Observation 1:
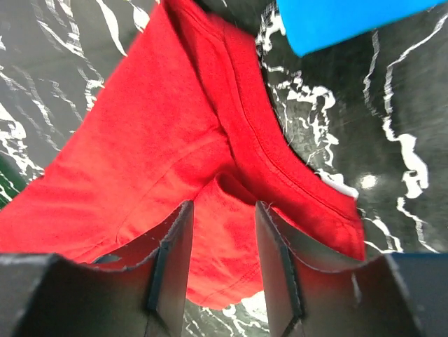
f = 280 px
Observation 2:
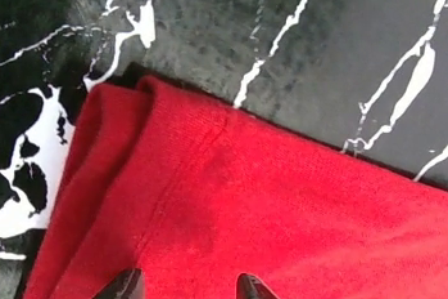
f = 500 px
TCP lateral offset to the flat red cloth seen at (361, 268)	7 centimetres to the right
